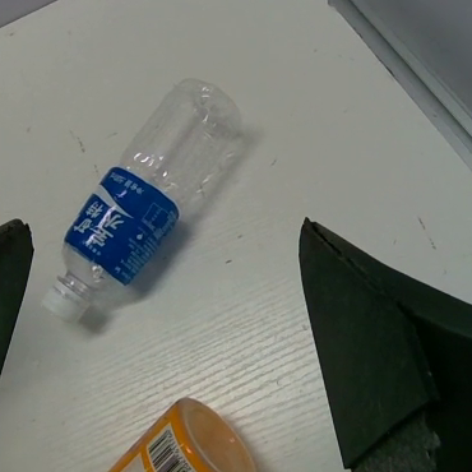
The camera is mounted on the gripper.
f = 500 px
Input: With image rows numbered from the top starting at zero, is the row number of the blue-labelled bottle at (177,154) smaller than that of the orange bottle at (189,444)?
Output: yes
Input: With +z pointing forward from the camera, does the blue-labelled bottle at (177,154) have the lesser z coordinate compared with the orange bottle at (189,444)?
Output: no
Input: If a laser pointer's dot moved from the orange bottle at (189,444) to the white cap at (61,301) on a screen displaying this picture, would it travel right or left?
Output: left
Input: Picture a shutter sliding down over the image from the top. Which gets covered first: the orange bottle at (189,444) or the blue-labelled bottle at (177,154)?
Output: the blue-labelled bottle
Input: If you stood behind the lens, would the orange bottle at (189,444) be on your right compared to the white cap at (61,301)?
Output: yes
